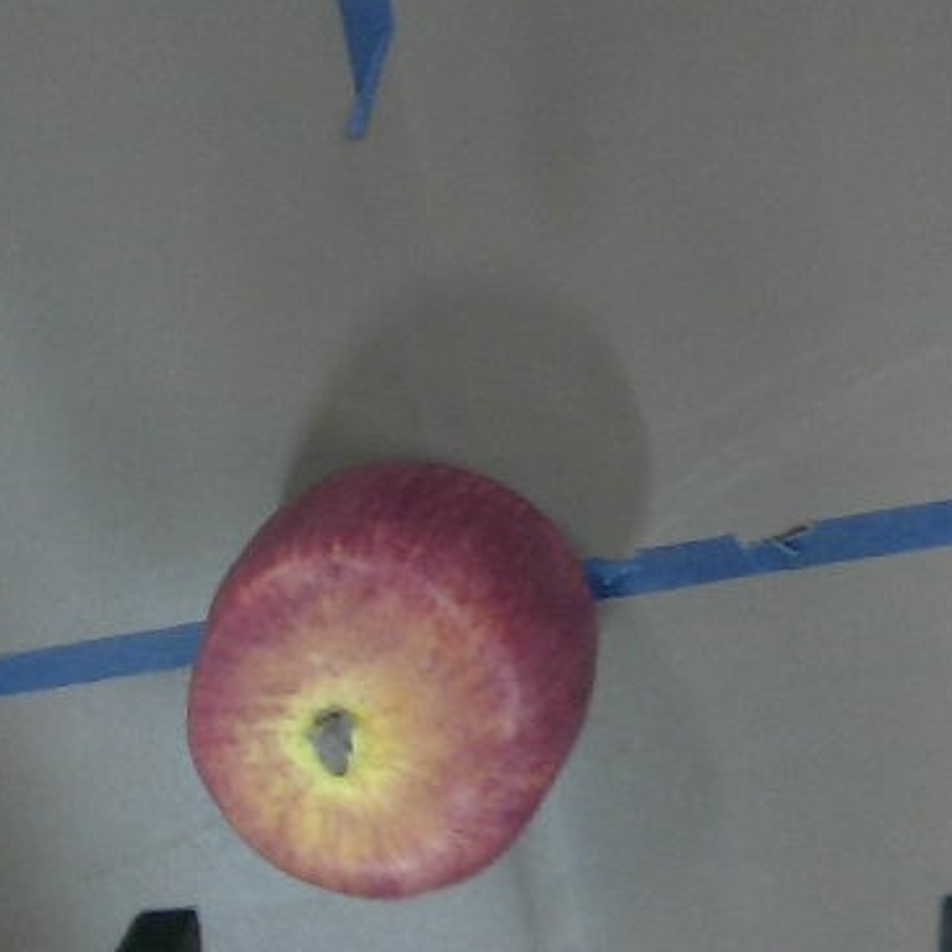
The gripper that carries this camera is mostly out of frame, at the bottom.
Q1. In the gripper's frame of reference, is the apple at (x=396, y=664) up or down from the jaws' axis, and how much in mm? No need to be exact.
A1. Just 27 millimeters up.

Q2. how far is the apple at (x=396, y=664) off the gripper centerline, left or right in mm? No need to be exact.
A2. I'd say 25 millimeters to the left.

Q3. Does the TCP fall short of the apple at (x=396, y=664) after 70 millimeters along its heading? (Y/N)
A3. N

